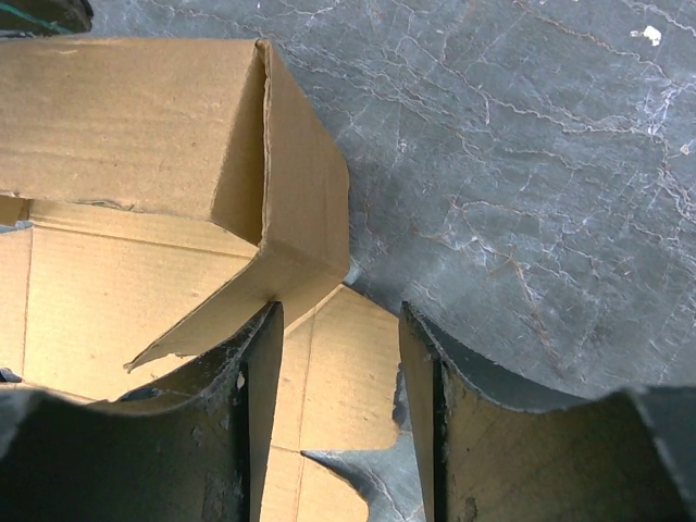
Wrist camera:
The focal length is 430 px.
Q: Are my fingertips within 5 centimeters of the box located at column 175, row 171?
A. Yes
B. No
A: B. No
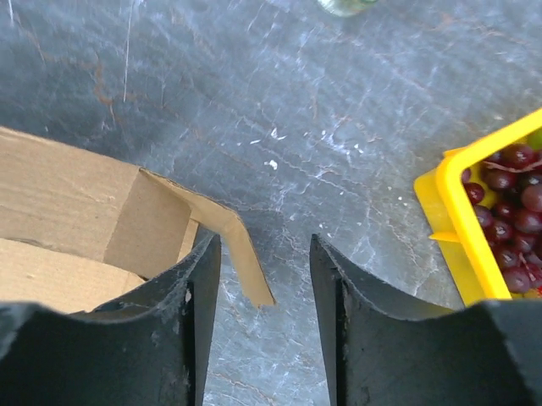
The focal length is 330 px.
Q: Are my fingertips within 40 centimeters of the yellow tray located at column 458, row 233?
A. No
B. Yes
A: B. Yes
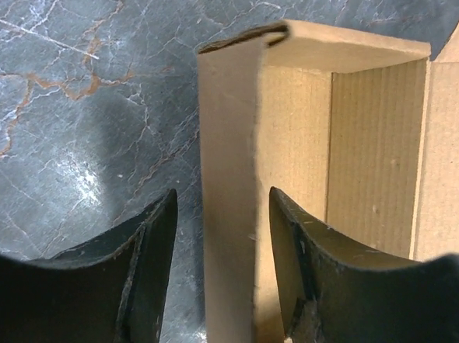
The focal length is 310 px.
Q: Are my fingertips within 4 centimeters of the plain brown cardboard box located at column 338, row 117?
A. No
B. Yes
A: A. No
